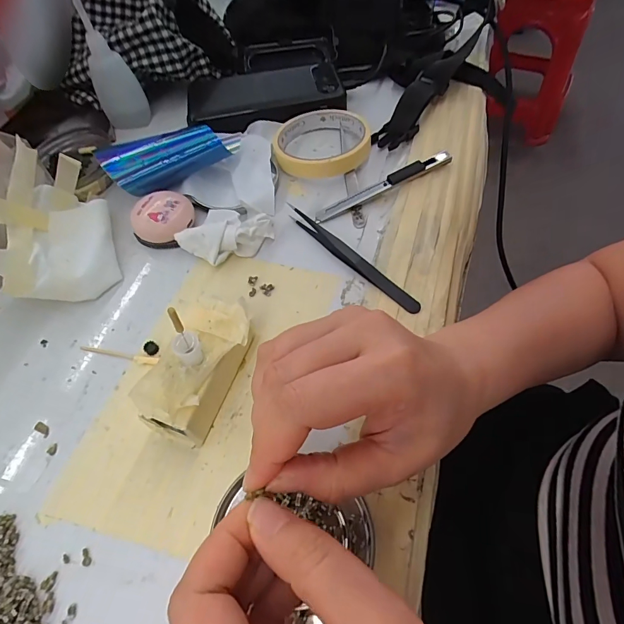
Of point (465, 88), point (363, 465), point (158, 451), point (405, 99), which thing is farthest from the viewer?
point (465, 88)

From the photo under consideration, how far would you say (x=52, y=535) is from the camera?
20.5 centimetres

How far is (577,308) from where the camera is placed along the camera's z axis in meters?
0.275

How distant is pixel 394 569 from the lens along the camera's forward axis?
189mm

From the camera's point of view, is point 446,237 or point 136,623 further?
point 446,237

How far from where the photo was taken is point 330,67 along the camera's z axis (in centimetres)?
40.5

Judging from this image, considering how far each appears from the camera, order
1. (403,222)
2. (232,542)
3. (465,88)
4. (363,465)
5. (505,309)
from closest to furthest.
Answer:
(232,542)
(363,465)
(505,309)
(403,222)
(465,88)

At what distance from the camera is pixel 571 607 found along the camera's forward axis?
236mm

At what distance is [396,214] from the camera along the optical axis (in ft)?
1.024

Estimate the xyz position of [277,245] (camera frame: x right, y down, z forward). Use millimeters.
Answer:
(-27, -53, 308)

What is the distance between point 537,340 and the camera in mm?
238

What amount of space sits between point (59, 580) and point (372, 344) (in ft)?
0.651

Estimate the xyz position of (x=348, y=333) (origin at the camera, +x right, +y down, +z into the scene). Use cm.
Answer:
(1.5, 0.9, 16.0)

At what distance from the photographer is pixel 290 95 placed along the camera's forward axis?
37.9 centimetres

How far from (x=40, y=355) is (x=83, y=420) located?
0.063 m

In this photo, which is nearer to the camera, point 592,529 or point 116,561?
point 116,561

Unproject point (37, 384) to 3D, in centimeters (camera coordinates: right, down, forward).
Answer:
(-18.0, 4.7, 25.4)

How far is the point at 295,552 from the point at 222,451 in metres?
0.108

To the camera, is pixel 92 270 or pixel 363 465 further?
pixel 92 270

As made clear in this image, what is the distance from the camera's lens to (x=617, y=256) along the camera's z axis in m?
0.299

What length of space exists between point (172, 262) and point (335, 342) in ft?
0.634

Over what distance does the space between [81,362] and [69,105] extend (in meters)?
0.315

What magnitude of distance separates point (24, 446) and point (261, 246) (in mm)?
200
